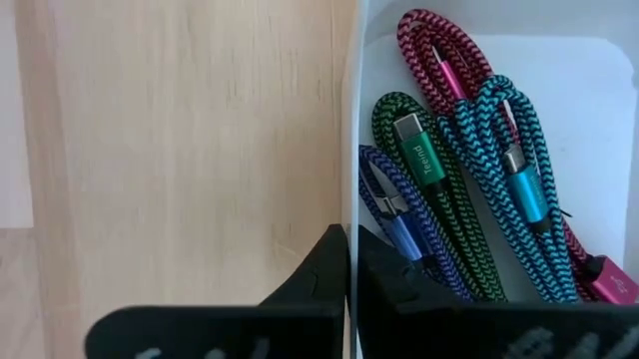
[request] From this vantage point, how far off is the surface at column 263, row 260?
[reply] 13.4 centimeters
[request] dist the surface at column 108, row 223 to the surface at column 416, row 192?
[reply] 12.3 centimeters
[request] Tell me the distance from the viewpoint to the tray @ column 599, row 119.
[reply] 13.3 centimeters
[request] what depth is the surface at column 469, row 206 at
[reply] 13.0 centimeters
